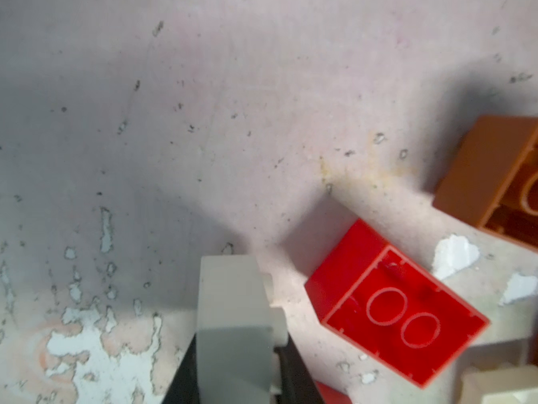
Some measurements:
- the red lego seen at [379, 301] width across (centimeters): 3.2
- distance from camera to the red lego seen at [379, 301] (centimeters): 9.3
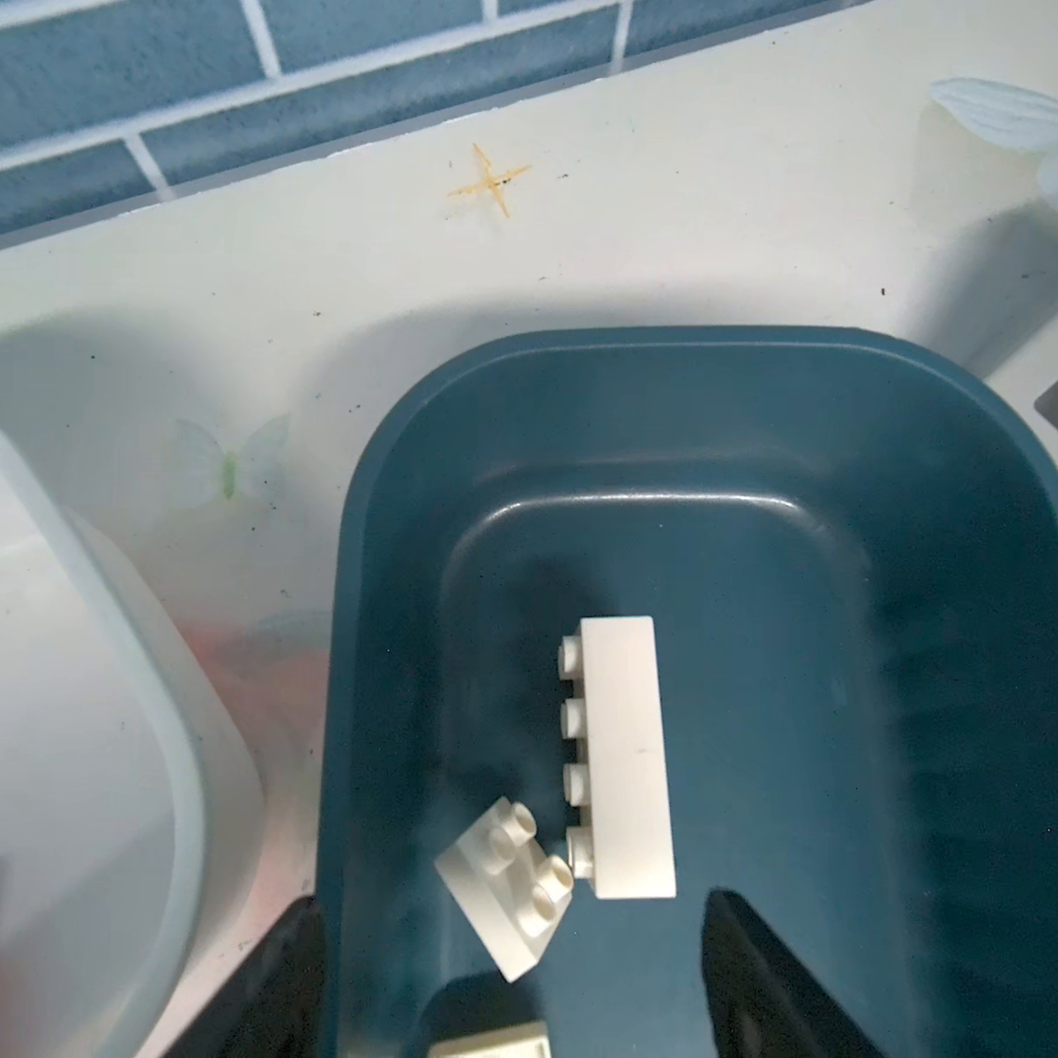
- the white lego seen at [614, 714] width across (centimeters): 2.2
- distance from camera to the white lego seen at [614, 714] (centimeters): 15.1
